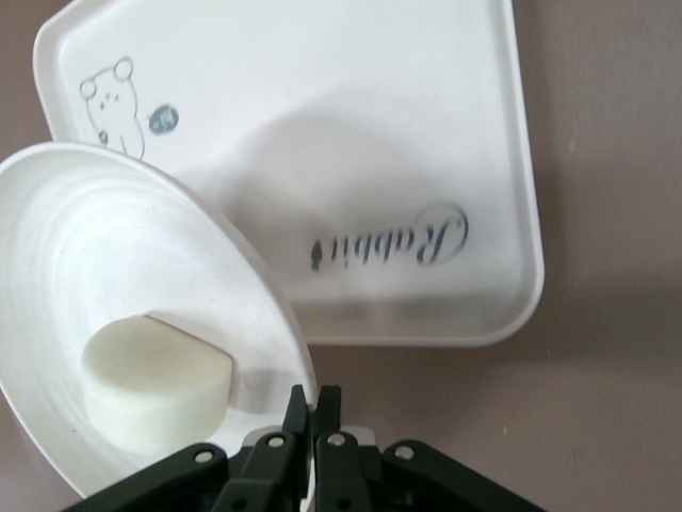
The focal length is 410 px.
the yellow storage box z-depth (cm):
not in view
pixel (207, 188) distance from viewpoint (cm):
25.4
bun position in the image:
(155, 379)
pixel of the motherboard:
no motherboard in this image
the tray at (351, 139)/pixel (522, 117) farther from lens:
tray at (351, 139)
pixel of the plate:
(117, 266)
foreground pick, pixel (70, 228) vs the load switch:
not found
